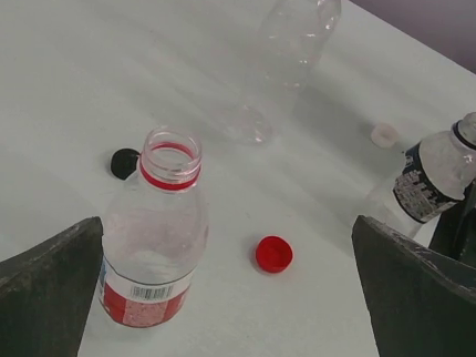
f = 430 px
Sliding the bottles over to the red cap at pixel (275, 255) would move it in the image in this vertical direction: down.
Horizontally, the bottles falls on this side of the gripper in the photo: right
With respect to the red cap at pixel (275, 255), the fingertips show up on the left side of the frame.
